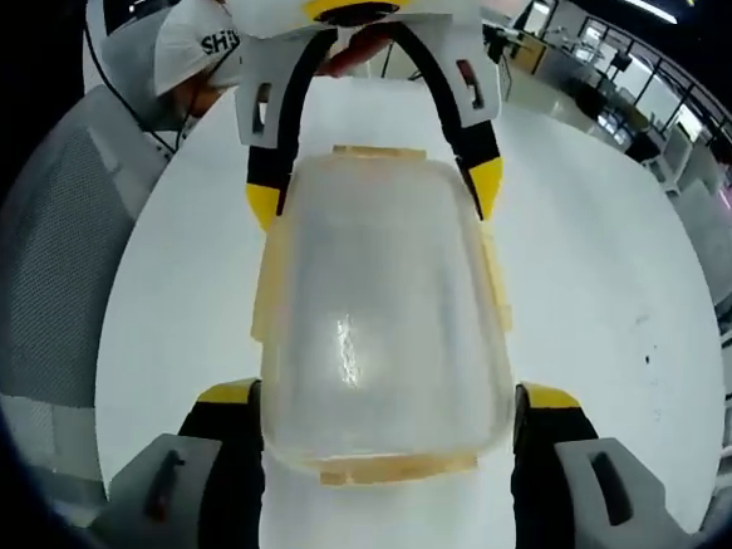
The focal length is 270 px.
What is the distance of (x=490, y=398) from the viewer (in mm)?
101

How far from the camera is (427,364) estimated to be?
111mm

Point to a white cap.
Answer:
(191, 45)

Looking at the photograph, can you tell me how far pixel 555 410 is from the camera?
6.7cm

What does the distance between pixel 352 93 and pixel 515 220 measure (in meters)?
0.30

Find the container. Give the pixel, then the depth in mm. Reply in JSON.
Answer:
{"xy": [379, 315], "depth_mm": 121}

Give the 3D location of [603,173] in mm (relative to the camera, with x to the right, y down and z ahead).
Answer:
(451, -193, 330)

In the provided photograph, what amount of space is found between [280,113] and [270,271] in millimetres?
78

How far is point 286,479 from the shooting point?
12.9 cm

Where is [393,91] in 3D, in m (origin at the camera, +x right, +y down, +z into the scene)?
(0.039, -0.293, 0.351)

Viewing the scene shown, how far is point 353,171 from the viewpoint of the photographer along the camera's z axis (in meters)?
0.15

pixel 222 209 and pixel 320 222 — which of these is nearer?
pixel 320 222

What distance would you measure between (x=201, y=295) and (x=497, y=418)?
213mm

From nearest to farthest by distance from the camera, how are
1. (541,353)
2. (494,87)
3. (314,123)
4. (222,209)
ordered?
(494,87) → (541,353) → (222,209) → (314,123)

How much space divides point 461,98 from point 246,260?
0.19m

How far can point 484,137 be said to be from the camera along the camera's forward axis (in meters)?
0.11

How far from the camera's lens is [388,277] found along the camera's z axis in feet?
0.42

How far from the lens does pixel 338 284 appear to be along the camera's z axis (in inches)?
5.03

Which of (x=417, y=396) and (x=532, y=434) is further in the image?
(x=417, y=396)
